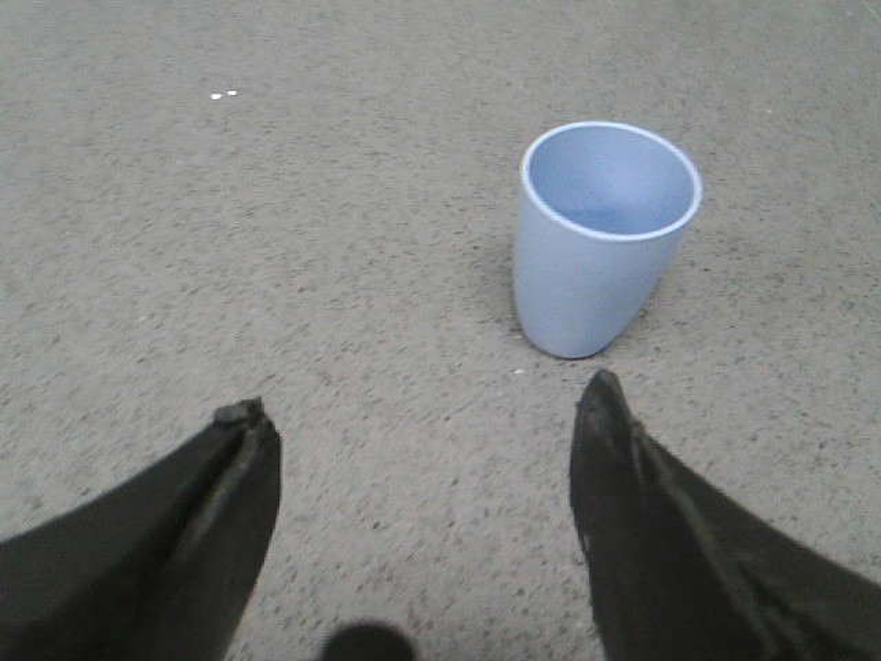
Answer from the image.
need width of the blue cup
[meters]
Approximately 0.071 m
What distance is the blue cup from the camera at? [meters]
Approximately 0.347 m
